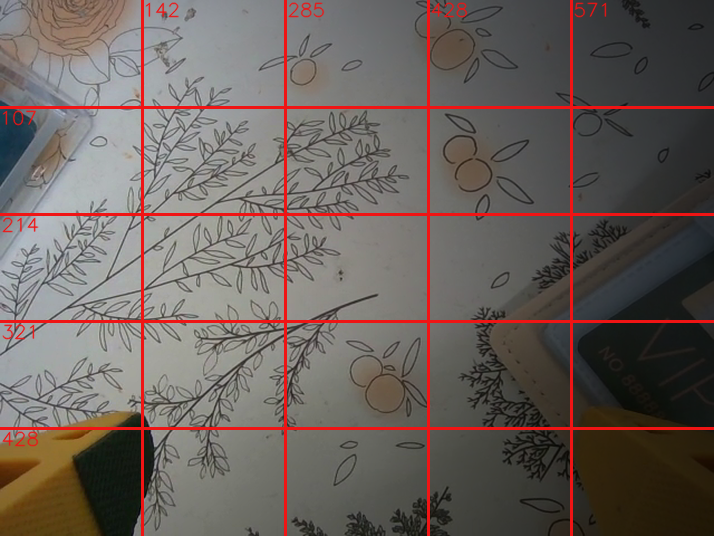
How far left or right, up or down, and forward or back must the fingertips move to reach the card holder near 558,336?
1.8 in right / 0.6 in up / 0.6 in forward
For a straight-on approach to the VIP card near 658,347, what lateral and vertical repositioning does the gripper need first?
2.5 in right / 0.7 in up
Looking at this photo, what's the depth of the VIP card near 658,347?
3.6 in
